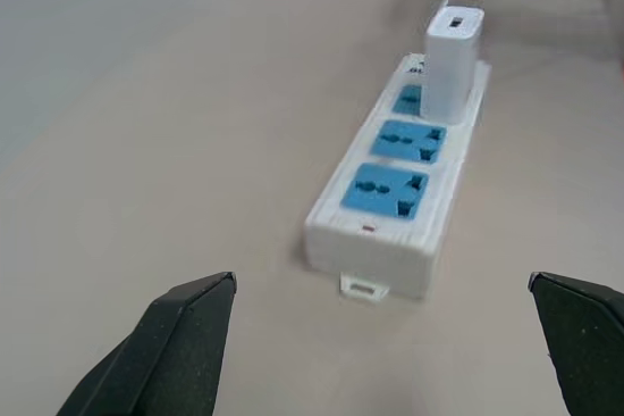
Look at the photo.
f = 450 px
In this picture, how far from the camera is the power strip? 193 millimetres
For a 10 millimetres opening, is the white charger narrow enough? nope
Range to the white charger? 205 millimetres
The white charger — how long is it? 54 millimetres
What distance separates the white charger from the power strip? 74 millimetres
